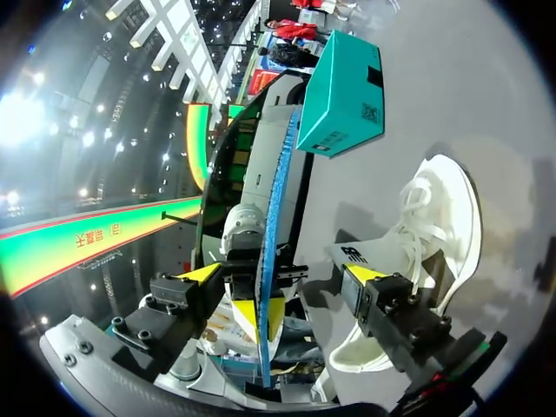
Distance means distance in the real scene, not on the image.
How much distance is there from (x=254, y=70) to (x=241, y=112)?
5174 mm

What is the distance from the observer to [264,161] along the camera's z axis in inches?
99.54

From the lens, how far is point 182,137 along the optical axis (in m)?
6.013

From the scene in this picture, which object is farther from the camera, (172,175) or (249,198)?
(172,175)

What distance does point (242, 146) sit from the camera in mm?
2579

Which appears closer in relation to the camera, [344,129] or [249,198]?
[344,129]

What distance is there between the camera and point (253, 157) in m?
2.516

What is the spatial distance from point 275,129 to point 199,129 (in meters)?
4.739

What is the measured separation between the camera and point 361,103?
335mm

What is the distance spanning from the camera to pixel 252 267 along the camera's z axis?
8.34 inches

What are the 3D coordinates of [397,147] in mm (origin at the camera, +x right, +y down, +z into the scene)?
(230, -105, 297)

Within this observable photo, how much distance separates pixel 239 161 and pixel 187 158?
4.513 meters

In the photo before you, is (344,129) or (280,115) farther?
(280,115)

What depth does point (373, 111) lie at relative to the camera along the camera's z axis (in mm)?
339

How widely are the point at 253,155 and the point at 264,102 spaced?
832mm

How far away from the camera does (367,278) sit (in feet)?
0.274

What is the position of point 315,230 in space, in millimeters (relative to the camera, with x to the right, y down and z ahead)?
(147, 123, 738)

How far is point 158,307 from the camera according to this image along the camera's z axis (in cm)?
6.3

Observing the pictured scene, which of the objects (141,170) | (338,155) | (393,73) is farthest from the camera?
(141,170)

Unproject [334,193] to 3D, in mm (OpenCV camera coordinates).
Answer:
(186, -25, 603)

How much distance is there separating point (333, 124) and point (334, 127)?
15 mm

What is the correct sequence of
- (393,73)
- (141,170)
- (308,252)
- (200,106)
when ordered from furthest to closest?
1. (200,106)
2. (141,170)
3. (308,252)
4. (393,73)

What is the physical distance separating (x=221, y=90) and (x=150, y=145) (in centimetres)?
360.5
